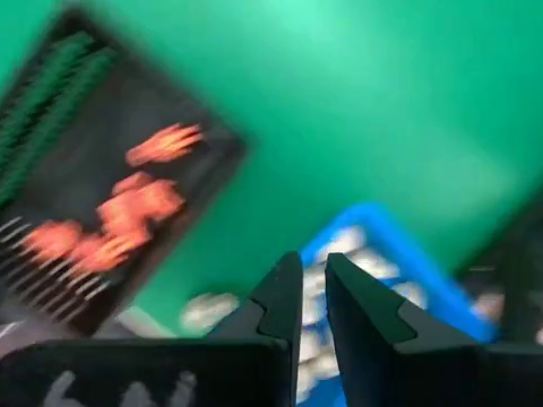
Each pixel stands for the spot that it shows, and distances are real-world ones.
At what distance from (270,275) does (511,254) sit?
21.6 cm

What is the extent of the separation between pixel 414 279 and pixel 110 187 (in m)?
0.211

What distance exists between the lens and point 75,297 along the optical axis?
0.772 ft

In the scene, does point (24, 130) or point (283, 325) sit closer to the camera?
point (283, 325)

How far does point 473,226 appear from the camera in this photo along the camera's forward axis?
24.2 cm

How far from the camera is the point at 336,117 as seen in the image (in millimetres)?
236

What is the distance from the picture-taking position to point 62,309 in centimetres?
22.5

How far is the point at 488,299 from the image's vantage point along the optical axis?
23.5 cm

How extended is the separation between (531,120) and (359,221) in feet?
0.419

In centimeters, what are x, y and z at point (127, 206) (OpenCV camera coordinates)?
(-9.5, 0.2, 24.3)

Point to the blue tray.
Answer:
(371,266)

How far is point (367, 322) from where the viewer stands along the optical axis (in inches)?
2.73

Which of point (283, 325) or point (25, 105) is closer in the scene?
point (283, 325)

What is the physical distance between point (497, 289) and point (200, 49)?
0.246m

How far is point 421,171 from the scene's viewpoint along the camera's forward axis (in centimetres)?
23.9

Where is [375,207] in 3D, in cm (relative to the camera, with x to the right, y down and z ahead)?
(6.8, 0.3, 24.0)

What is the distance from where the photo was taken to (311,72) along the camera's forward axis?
0.763 feet
